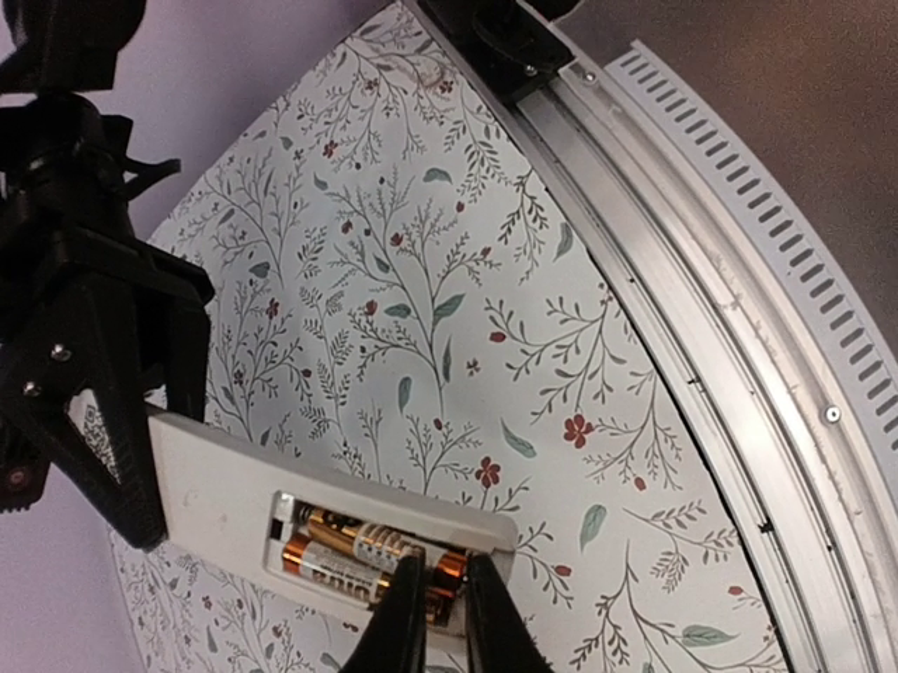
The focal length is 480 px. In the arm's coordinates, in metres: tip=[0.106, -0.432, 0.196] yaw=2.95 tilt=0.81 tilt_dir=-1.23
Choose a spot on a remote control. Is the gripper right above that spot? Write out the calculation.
Remote control: pixel (211, 470)
Where the gripper would land: (462, 569)
Offset right in the image: about -0.066 m
Offset up in the image: about 0.019 m
Image right, in the arm's axes = (cos(yaw), sin(yaw)) = (cos(2.95), sin(2.95)) = (-0.982, 0.190)
Image up, in the arm's axes = (-sin(yaw), cos(yaw)) = (-0.190, -0.982)
Move = offset right * image right + offset up * image up = -0.066 * (-0.982, 0.190) + 0.019 * (-0.190, -0.982) = (0.061, -0.031) m
Target = tip + move = (0.106, -0.432) + (0.061, -0.031) = (0.167, -0.463) m
Distance to move = sqrt(0.061^2 + (-0.031)^2) = 0.068 m
Lined up (within 0.02 m)? 0.068 >= 0.02, so no
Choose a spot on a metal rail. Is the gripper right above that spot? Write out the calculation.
Metal rail: pixel (674, 267)
Where the gripper would land: (462, 569)
Offset right in the image: about 0.052 m
Offset up in the image: about 0.129 m
Image right, in the arm's axes = (cos(yaw), sin(yaw)) = (cos(2.95), sin(2.95)) = (-0.982, 0.190)
Image up, in the arm's axes = (-sin(yaw), cos(yaw)) = (-0.190, -0.982)
Move = offset right * image right + offset up * image up = 0.052 * (-0.982, 0.190) + 0.129 * (-0.190, -0.982) = (-0.076, -0.117) m
Target = tip + move = (0.106, -0.432) + (-0.076, -0.117) = (0.030, -0.549) m
Distance to move = sqrt((-0.076)^2 + (-0.117)^2) = 0.140 m
Lined up (within 0.02 m)? 0.140 >= 0.02, so no
